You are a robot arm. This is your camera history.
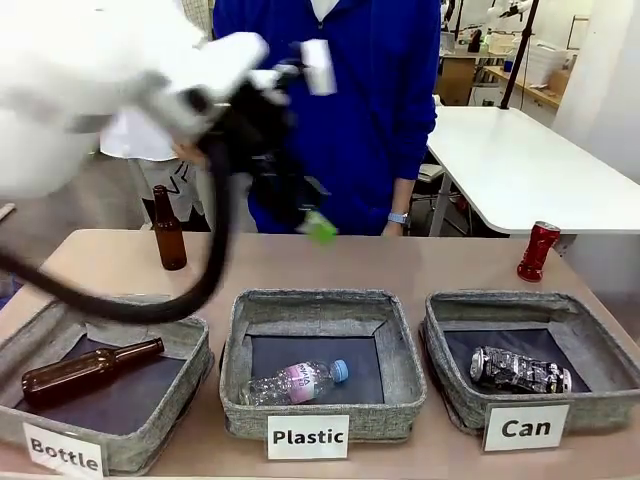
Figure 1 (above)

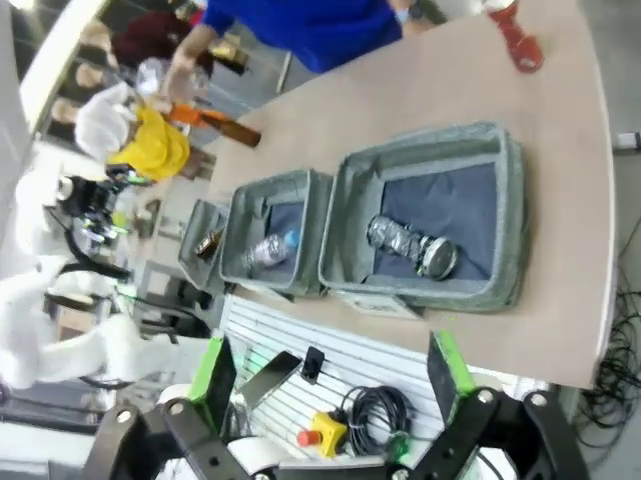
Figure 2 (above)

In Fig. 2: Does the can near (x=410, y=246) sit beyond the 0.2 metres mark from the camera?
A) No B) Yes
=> B
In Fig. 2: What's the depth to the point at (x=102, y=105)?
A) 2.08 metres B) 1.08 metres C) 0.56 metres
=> A
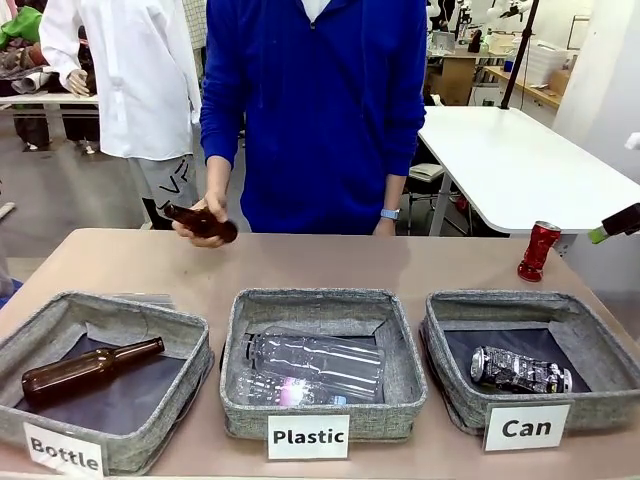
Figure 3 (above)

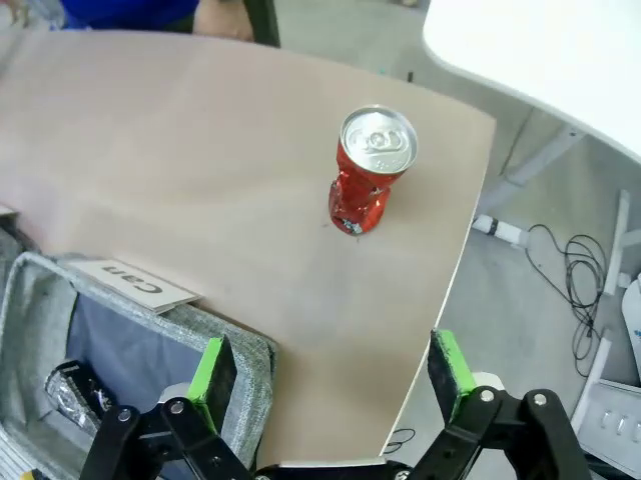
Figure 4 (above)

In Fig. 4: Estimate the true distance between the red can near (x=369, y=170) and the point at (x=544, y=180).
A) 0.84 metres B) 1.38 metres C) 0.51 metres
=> B
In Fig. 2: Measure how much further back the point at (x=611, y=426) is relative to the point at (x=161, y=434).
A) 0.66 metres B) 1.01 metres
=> A
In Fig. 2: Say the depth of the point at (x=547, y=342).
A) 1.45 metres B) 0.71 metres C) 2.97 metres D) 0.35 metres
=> D
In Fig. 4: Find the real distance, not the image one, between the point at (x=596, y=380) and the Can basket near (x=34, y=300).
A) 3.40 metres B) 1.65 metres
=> B
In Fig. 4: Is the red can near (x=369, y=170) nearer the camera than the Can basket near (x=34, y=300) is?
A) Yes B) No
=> A
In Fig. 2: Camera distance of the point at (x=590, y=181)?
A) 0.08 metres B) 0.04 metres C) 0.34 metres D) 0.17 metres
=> C
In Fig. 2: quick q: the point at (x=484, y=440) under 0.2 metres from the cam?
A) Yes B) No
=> A
